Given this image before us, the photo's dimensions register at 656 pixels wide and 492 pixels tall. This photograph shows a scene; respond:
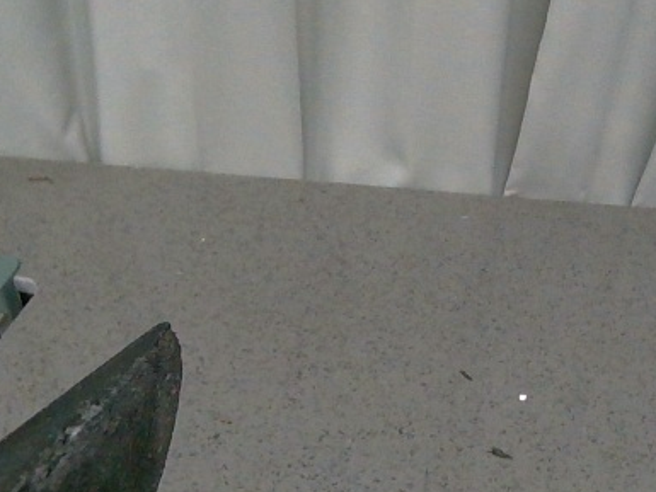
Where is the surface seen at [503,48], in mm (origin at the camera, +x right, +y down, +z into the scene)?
(151, -170, 567)

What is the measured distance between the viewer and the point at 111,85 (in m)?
0.644

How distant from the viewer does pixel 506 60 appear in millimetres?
584

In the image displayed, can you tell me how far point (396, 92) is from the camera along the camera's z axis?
1.997ft

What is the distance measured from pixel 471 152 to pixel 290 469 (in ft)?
1.145

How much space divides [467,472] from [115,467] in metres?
0.354

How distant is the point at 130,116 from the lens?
0.662 m

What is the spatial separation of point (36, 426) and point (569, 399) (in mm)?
424

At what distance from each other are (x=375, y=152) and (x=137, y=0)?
0.813ft

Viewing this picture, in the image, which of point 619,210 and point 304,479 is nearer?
point 304,479

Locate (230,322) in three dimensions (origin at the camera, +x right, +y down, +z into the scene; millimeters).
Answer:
(-70, 56, 513)

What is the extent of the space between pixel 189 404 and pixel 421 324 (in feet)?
0.570

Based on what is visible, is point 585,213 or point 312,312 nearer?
point 312,312

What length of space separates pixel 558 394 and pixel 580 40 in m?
0.294

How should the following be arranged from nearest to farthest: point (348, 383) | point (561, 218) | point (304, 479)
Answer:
1. point (304, 479)
2. point (348, 383)
3. point (561, 218)

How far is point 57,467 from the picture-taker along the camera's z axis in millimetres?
73

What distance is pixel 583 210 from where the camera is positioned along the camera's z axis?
63.5 centimetres

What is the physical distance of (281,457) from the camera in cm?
41.5

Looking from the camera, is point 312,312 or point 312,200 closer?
point 312,312

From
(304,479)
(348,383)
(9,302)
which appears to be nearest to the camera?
(304,479)

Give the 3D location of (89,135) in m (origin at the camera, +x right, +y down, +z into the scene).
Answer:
(-0.236, -0.111, 0.699)

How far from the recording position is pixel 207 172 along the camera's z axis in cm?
68.9

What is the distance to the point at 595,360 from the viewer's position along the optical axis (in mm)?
475
